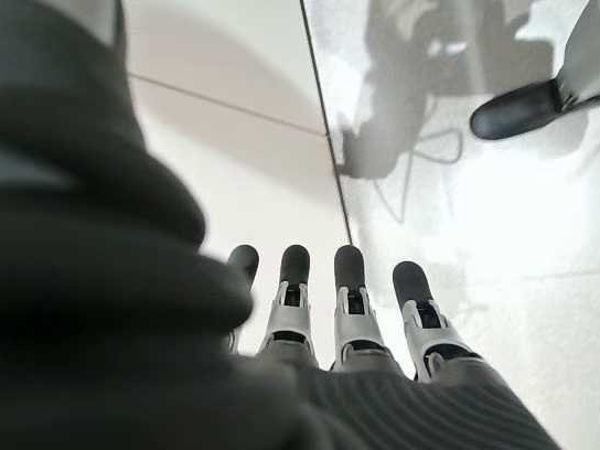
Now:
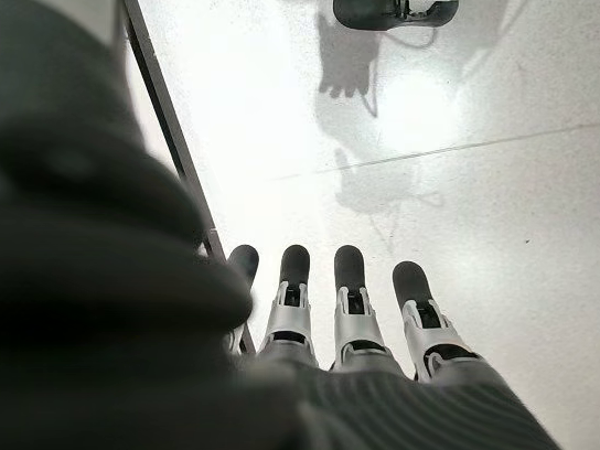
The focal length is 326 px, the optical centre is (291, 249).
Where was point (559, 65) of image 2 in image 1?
out of view
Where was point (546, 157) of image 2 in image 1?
out of view
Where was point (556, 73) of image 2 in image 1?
out of view
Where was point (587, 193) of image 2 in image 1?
out of view
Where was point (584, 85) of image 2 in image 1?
out of view
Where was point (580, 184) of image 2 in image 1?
out of view
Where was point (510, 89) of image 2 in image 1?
out of view
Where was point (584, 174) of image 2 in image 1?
out of view
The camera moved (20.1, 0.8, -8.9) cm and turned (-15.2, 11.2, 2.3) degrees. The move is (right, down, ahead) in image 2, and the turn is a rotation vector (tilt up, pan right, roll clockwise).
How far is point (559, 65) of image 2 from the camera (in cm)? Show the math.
Same point in image 1: out of view, so can't triangulate
Depth ≈ 46.8 cm
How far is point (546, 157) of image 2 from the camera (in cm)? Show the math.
Same point in image 1: out of view, so can't triangulate
Depth ≈ 51.8 cm
